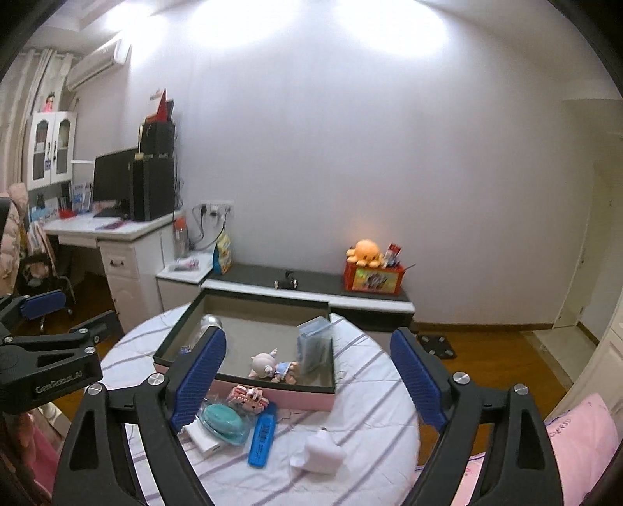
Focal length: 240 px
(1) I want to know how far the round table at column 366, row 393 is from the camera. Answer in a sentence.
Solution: The camera depth at the round table at column 366, row 393 is 34.2cm.
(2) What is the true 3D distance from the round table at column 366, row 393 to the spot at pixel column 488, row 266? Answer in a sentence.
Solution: Taking depth into account, the round table at column 366, row 393 and the spot at pixel column 488, row 266 are 169.4cm apart.
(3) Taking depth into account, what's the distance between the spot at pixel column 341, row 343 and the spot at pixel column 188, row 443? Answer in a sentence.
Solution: Measured in 3D, the distance from the spot at pixel column 341, row 343 to the spot at pixel column 188, row 443 is 33.5cm.
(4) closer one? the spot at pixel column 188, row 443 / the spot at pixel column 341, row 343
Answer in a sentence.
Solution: When the spot at pixel column 188, row 443 and the spot at pixel column 341, row 343 are compared by distance to the camera, the closer is the spot at pixel column 188, row 443.
